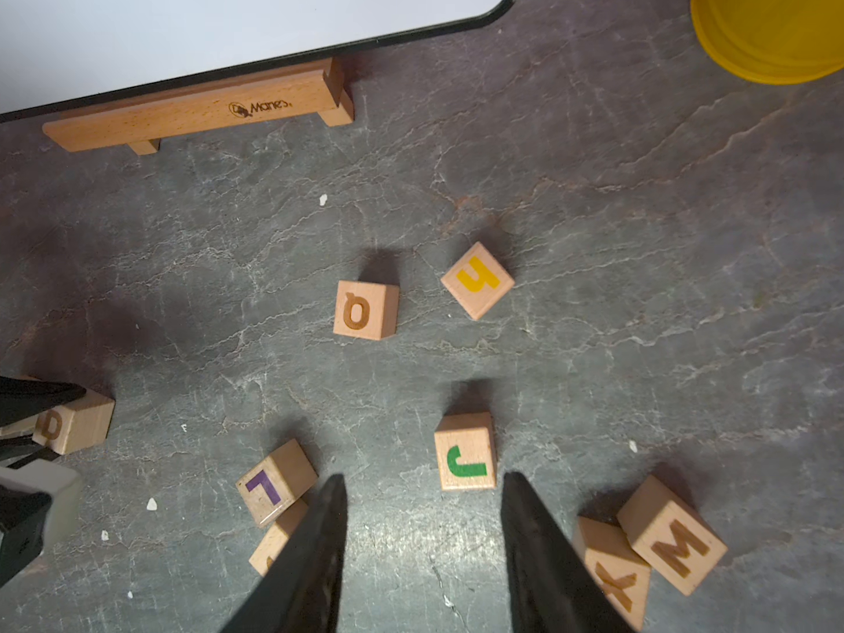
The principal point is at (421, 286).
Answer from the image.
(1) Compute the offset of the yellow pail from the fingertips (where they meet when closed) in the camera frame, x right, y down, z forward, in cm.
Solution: (15.9, -15.9, 7.0)
